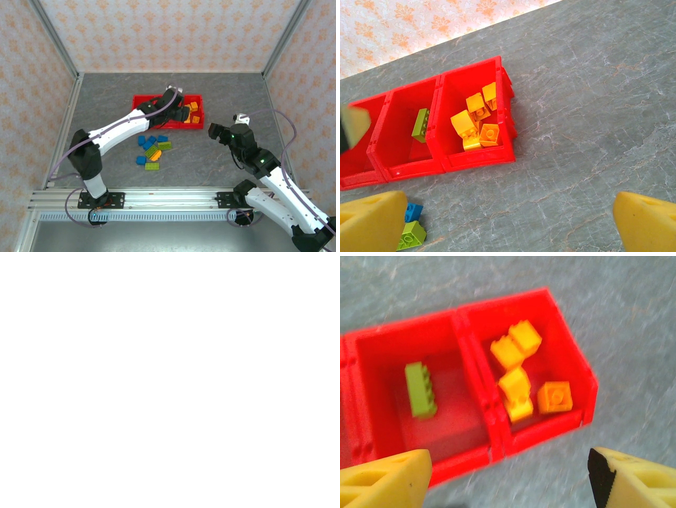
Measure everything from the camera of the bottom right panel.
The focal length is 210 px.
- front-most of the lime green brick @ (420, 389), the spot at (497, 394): The spot at (497, 394)
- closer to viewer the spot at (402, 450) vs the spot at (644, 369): The spot at (402, 450)
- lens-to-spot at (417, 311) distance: 31.9 cm
